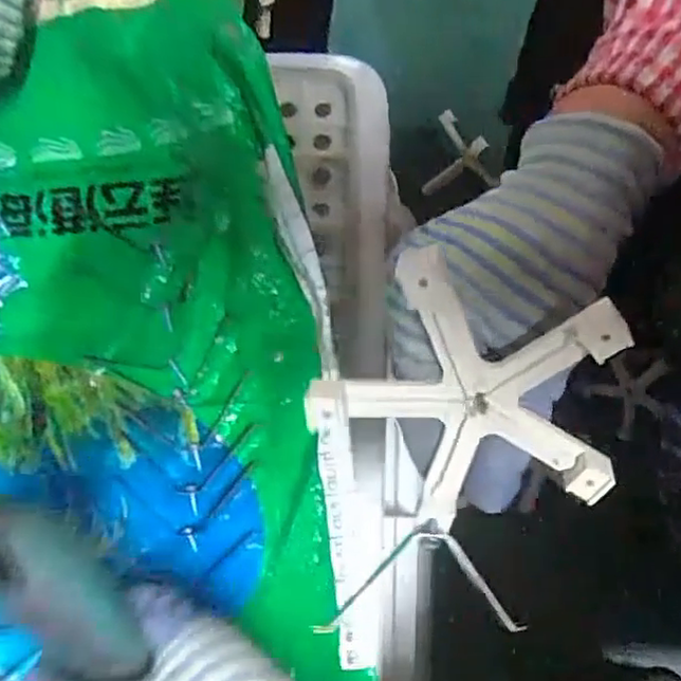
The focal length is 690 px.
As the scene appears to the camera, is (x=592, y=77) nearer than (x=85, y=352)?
Yes

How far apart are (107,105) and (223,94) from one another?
0.080 m

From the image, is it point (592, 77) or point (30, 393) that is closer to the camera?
point (592, 77)

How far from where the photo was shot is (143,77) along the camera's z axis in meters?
0.425

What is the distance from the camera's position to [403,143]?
3.857 feet

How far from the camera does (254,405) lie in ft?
1.253

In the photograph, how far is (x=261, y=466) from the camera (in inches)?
14.66

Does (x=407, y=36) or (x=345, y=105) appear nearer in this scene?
(x=345, y=105)

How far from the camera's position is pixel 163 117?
0.419 m

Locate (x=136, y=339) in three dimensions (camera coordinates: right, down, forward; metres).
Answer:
(-0.104, 0.002, 0.407)

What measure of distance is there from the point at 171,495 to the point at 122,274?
5.01 inches

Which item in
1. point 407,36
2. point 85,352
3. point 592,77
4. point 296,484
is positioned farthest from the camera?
point 407,36

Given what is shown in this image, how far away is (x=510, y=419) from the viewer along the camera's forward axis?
0.775 feet

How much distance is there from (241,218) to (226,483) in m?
0.141

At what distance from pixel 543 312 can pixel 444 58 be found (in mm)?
910

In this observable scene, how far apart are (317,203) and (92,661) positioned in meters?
0.257

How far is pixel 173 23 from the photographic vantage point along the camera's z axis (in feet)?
1.366

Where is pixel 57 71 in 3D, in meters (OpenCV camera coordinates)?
(-0.152, -0.150, 0.448)

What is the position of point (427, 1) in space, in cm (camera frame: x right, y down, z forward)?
(12.8, -45.1, 96.3)

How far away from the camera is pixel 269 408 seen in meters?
0.379

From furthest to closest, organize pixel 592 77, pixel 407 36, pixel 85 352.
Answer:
pixel 407 36 > pixel 85 352 > pixel 592 77

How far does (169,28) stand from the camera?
1.368 feet

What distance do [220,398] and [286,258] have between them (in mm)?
82
